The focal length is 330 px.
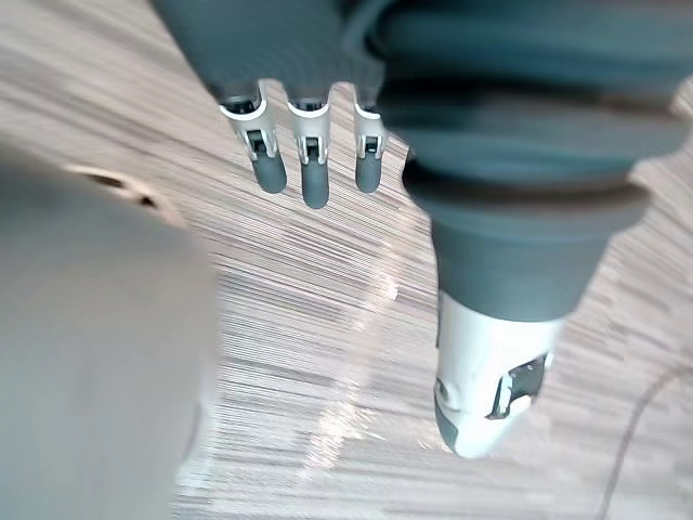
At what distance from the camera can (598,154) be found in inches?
2.46

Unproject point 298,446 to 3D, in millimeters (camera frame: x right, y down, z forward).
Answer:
(-96, 304, 561)

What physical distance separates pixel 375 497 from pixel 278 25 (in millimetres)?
747

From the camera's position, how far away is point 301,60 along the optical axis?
6.6 centimetres

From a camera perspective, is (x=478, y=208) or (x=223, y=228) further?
(x=223, y=228)

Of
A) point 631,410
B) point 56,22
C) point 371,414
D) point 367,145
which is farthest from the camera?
point 631,410

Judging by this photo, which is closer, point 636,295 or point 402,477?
point 402,477

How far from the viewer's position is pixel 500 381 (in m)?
0.106

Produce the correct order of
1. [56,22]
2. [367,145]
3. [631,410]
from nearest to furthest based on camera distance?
[367,145] < [56,22] < [631,410]

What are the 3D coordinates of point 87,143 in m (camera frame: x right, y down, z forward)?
(-0.354, -0.165, 0.438)

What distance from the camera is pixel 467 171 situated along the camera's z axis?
63 millimetres

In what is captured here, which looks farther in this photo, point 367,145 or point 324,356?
point 324,356

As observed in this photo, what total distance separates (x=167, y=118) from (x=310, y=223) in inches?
10.17

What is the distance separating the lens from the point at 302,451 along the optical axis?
1.851 ft

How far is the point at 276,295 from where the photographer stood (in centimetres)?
55.1

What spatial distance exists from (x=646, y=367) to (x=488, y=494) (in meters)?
0.672

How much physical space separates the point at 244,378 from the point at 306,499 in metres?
0.245

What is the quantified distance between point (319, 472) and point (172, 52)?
0.714 meters

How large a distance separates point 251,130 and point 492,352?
0.518 feet

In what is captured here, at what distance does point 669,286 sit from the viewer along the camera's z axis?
1.077 meters

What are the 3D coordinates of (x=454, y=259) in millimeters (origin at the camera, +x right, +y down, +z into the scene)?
(25, -2, 82)

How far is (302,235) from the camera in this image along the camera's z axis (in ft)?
1.889

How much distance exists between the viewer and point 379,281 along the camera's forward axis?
25.47 inches
